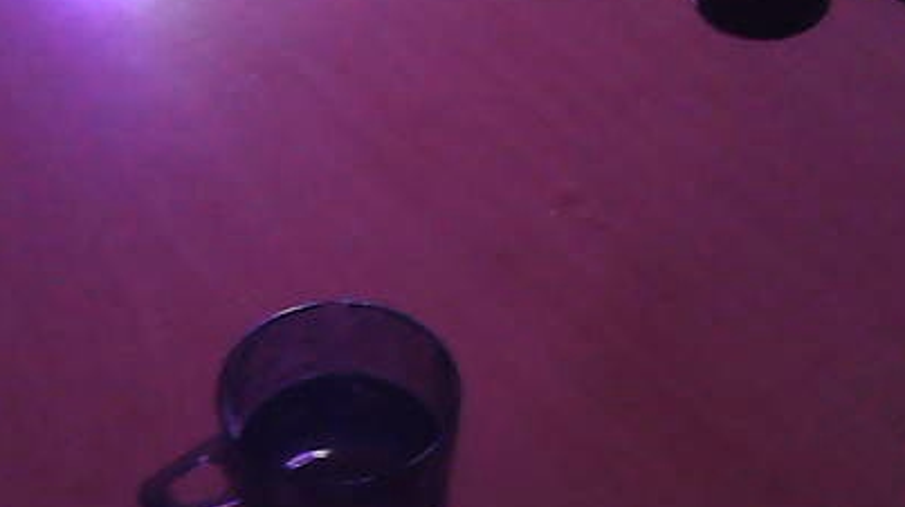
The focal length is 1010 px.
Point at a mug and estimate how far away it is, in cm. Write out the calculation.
Position in the image: (337, 395)
Edge pixels: (182, 457), (447, 468)
Size in pixels = sqrt((447 - 182)^2 + (468 - 457)^2) = 265 px
Actual size ≈ 8.4 cm
Distance from the camera = focal length * actual size / size in pixels = 1010 * 8.4 / 265 = 32.0 cm
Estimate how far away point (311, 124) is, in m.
0.551
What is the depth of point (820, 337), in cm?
48.7
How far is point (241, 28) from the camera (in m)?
0.599
